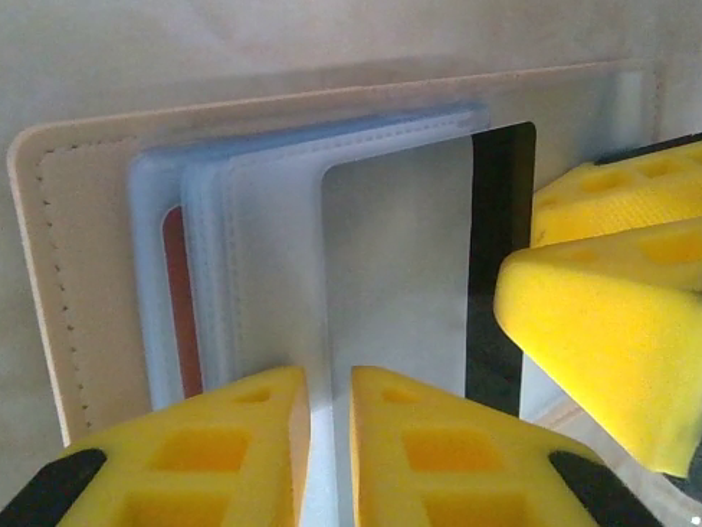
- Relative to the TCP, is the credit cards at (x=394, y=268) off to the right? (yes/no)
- Yes
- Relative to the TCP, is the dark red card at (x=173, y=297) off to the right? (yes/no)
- No
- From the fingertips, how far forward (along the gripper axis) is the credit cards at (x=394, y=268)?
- 25mm along the approach axis.
